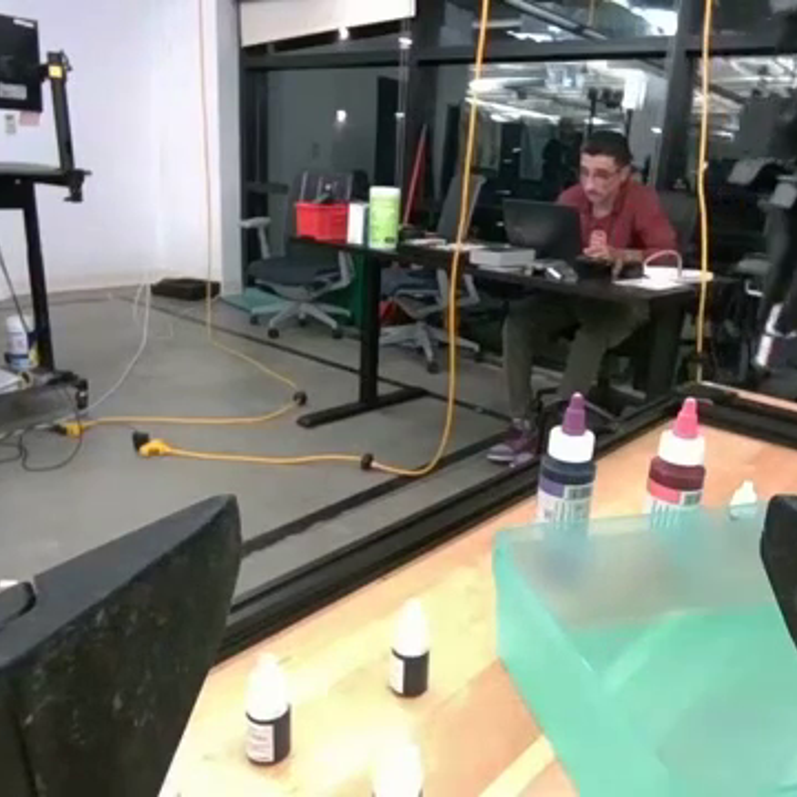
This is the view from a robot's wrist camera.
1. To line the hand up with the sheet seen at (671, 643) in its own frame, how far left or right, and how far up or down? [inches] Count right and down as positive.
(4.5, 8.0)
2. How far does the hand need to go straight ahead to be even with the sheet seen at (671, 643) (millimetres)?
230
